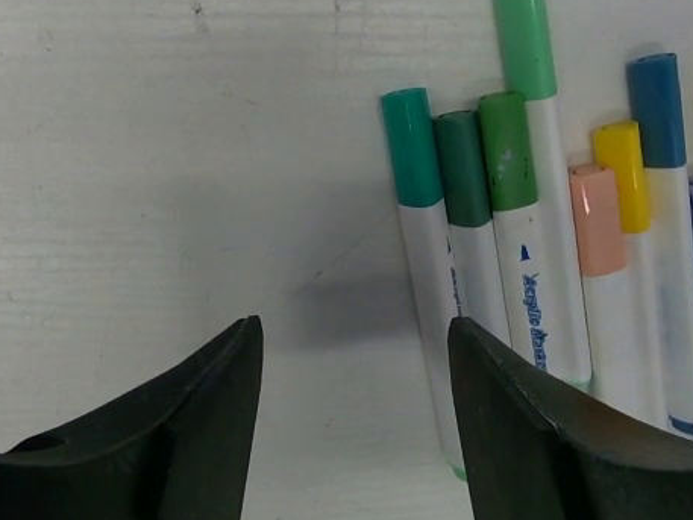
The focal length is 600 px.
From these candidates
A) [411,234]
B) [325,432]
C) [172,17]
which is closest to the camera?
[172,17]

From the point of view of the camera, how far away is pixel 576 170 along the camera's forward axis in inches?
6.53

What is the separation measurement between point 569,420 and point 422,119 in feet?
0.307

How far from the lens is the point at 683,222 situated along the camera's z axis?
16.9 centimetres

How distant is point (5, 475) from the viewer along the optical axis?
4.4cm

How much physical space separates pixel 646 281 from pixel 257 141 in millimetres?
120

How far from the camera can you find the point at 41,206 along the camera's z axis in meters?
0.158

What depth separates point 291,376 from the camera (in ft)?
0.597

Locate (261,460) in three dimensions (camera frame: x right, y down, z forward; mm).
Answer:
(-27, 63, 190)

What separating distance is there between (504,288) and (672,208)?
0.054 m

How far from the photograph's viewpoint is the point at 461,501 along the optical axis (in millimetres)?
205

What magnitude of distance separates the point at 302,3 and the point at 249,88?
0.025 metres

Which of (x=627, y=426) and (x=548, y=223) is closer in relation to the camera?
(x=627, y=426)

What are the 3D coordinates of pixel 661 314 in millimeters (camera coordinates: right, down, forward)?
(96, 17, 179)

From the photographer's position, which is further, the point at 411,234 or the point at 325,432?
the point at 325,432

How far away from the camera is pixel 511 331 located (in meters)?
0.176

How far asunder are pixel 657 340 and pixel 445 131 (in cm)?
9.5

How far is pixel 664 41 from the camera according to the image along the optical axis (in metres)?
0.161

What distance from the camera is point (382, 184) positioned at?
0.166 meters

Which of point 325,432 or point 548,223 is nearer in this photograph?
point 548,223

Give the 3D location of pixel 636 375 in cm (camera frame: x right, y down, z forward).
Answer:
(9.0, 3.6, 18.4)

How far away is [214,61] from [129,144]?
0.102 ft

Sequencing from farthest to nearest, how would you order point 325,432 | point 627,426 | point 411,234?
1. point 325,432
2. point 411,234
3. point 627,426
